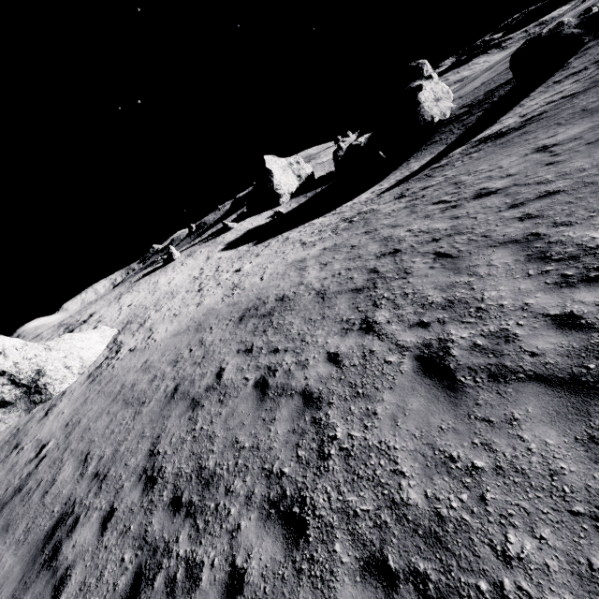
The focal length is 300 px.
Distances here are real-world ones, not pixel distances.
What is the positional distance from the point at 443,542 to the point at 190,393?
7.68 m

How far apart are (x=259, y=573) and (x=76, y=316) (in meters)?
38.3

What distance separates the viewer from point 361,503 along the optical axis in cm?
385

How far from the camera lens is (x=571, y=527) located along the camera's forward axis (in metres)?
2.68

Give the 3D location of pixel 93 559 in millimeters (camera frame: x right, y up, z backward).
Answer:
(-3838, -4831, -5570)

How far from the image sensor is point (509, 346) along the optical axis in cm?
452

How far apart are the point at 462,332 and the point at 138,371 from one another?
13.1 metres

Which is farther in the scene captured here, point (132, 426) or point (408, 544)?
point (132, 426)

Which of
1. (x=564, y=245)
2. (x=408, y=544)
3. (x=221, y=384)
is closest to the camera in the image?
(x=408, y=544)

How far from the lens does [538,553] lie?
266cm

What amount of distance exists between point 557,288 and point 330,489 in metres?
4.81

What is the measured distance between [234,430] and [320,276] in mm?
7081

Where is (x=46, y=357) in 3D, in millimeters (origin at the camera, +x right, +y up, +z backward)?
(-13452, -3108, -15914)

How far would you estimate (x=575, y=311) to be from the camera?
4.39 meters

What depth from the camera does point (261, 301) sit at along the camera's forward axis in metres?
13.2

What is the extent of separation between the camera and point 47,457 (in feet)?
34.3

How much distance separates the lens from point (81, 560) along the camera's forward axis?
5699 millimetres

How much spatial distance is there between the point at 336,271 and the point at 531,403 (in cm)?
833

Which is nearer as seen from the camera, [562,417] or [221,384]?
[562,417]

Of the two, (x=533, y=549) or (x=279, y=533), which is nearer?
(x=533, y=549)

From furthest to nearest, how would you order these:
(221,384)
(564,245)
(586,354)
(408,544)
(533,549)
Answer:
1. (221,384)
2. (564,245)
3. (586,354)
4. (408,544)
5. (533,549)

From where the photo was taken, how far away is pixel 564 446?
3168 millimetres

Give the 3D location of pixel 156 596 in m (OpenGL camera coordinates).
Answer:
(-2.06, -4.29, -4.32)
